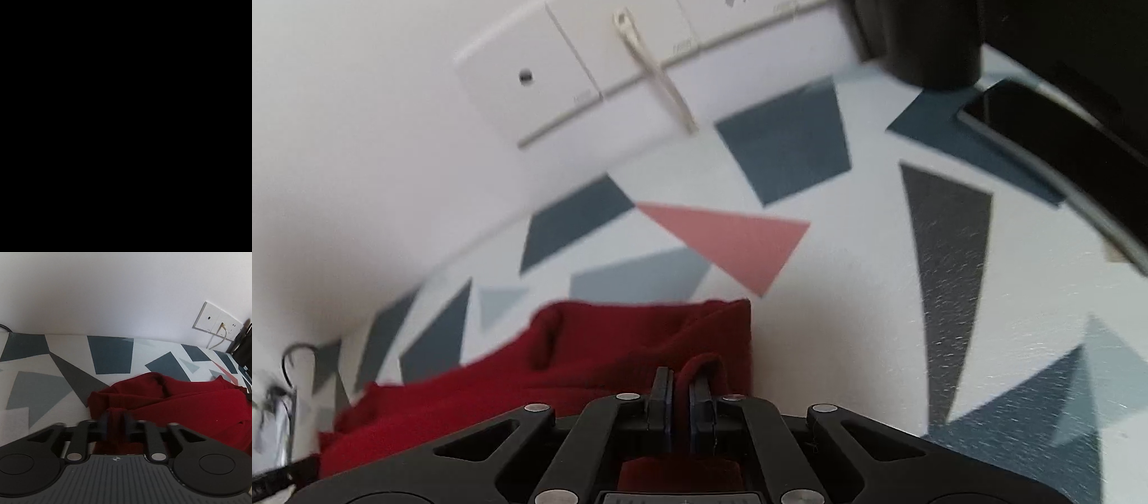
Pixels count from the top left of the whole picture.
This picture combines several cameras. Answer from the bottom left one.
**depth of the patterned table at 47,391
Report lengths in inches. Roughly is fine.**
about 7 inches

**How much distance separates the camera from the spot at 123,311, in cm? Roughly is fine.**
about 29 centimeters

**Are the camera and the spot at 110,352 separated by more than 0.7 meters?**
no

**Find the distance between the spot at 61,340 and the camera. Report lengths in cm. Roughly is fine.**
about 26 centimeters

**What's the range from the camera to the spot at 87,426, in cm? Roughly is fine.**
about 9 centimeters

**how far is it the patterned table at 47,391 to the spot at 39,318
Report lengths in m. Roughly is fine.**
about 0.16 meters

